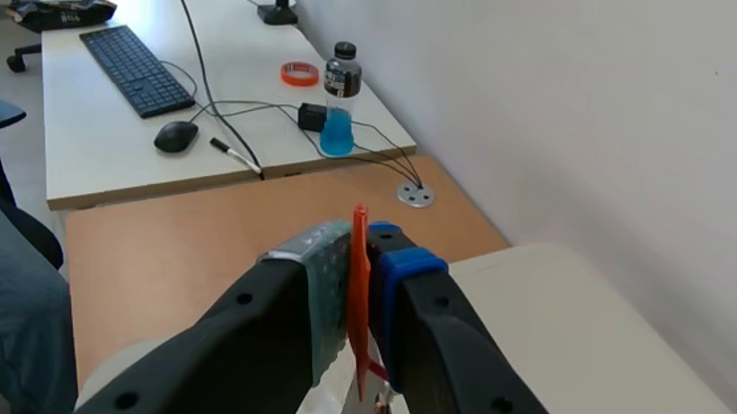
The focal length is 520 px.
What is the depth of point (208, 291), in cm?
77.2
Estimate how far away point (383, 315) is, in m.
0.108
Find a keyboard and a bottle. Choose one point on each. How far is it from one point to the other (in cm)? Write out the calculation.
Keyboard: pixel (131, 66), depth ≈ 116.8 cm
Bottle: pixel (343, 73), depth ≈ 94.9 cm
Gap in the image plane ≈ 51.8 cm
Depth gap = 116.8 - 94.9 = 21.9 cm
Straight-line distance = √(gap in the image plane² + depth gap²) = √(51.8² + 21.9²) = 56.2 cm
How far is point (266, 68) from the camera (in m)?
1.289
